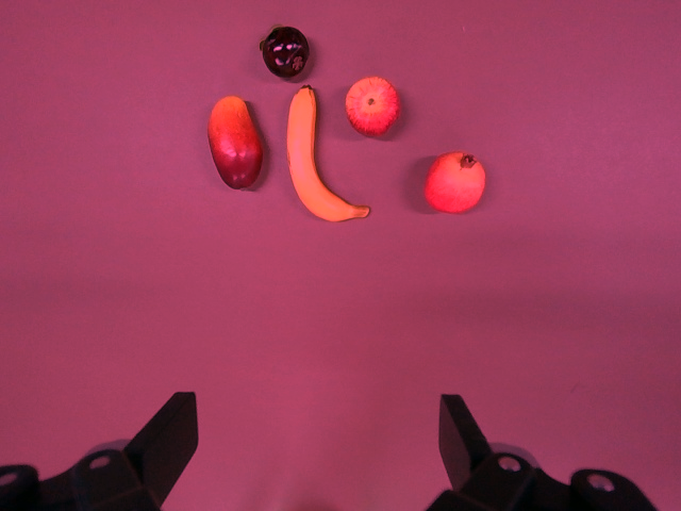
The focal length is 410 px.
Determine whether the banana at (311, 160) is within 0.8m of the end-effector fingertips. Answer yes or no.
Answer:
yes
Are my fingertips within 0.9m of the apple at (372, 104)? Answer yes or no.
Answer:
yes
